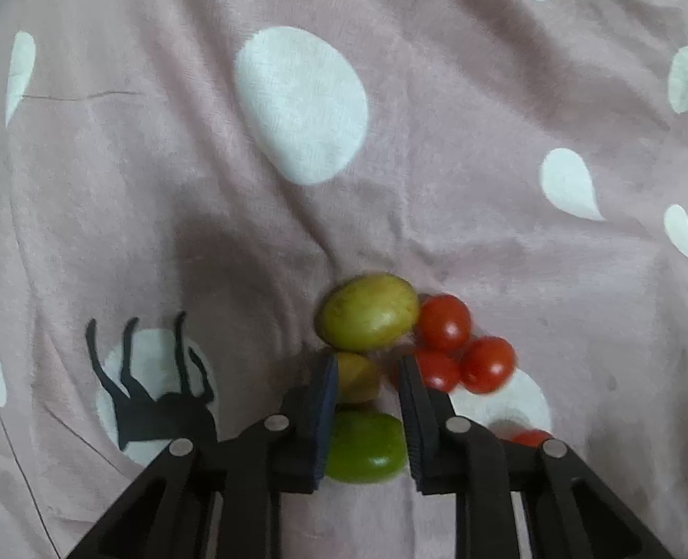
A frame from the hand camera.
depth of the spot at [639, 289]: 148 millimetres.
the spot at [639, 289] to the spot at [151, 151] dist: 290 millimetres.
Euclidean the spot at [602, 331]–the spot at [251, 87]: 232 millimetres.
